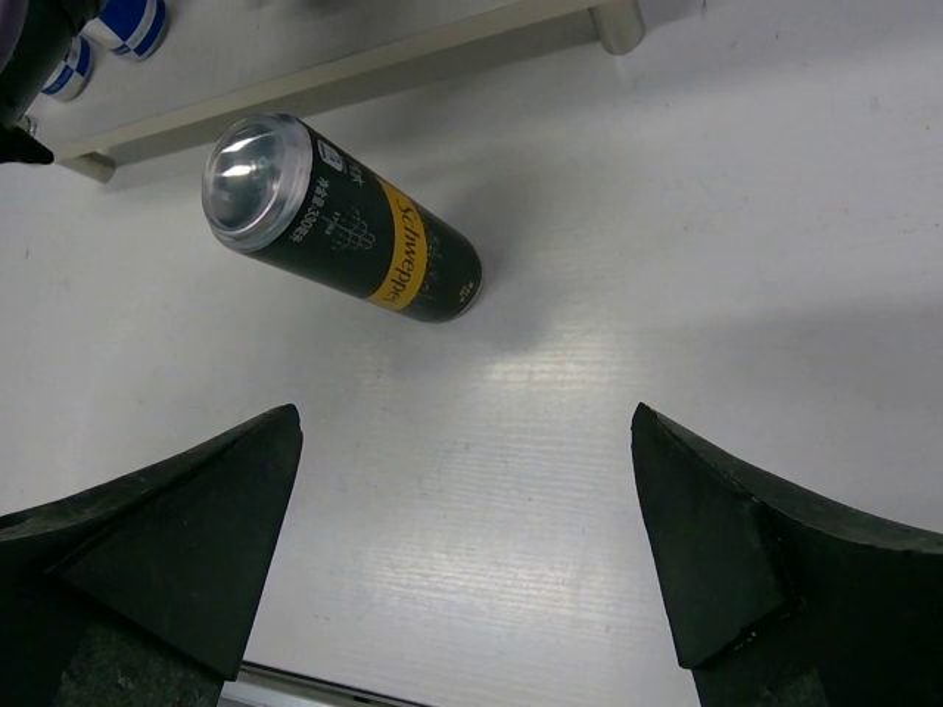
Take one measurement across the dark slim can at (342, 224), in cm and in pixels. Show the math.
Actual span ~ 5.2 cm
Opposite edges: (306, 277), (376, 175)
Apparent span = sqrt((376 - 306)**2 + (277 - 175)**2) = 124 px
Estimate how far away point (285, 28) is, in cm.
34.2
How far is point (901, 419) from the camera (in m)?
0.24
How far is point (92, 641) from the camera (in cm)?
7.2
